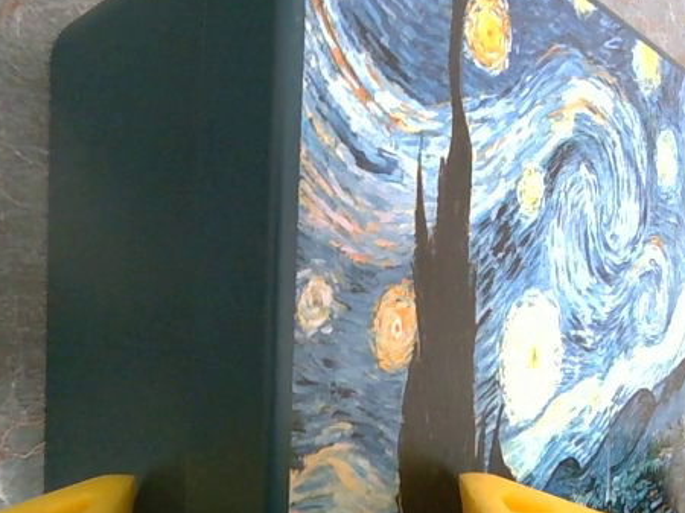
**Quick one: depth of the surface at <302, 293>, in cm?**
Roughly 6.8 centimeters.

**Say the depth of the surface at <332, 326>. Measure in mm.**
Roughly 71 millimeters.

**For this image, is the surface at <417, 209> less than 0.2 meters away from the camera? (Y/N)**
Y.

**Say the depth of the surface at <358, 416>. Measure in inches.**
Roughly 3.0 inches.

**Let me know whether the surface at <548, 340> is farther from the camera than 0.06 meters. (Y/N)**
Y.

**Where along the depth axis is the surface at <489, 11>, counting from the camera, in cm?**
Roughly 9.4 centimeters.

